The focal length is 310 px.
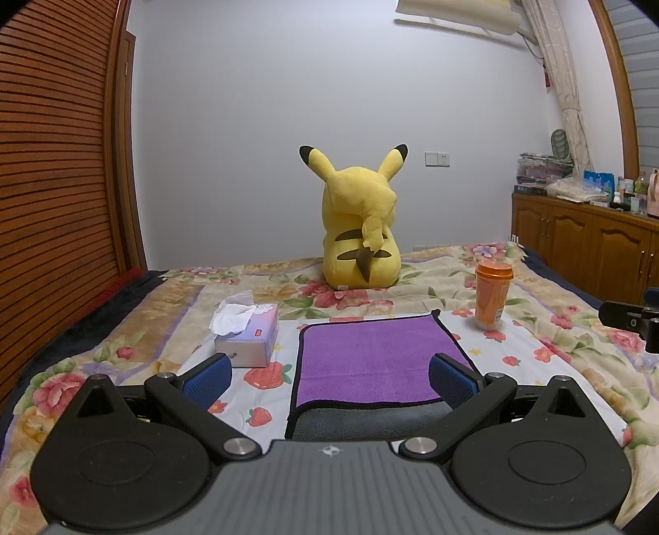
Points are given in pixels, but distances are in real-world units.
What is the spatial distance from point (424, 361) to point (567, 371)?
27.2 centimetres

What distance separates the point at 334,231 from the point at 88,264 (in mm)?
755

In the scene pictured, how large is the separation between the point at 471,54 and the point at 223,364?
2357 millimetres

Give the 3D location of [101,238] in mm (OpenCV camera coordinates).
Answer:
(-713, -142, 740)

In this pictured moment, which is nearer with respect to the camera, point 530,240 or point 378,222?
point 378,222

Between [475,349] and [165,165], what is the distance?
1973 millimetres

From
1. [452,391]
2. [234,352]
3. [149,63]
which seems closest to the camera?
[452,391]

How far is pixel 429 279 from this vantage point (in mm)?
930

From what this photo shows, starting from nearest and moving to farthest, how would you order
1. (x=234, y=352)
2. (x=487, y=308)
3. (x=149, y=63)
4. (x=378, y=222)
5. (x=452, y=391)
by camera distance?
(x=452, y=391) → (x=234, y=352) → (x=487, y=308) → (x=378, y=222) → (x=149, y=63)

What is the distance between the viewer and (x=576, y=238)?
4.134 ft

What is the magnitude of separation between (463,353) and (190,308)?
68.2cm

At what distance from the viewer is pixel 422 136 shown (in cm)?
171.3

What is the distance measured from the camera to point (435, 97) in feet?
5.333

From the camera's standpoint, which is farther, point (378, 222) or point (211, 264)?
point (211, 264)

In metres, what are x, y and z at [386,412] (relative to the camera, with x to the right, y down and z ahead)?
(0.067, 0.160, 0.357)

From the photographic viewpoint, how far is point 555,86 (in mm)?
1301

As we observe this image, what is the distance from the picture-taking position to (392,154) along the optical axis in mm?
944

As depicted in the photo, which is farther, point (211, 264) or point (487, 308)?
point (211, 264)

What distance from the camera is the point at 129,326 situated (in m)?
0.622

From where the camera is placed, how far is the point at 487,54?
4.913 feet

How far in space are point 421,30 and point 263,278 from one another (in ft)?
6.315

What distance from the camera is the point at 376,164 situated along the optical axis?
1.768 metres

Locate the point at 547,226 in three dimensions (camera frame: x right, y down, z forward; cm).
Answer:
(131.0, -35.2, 151.2)
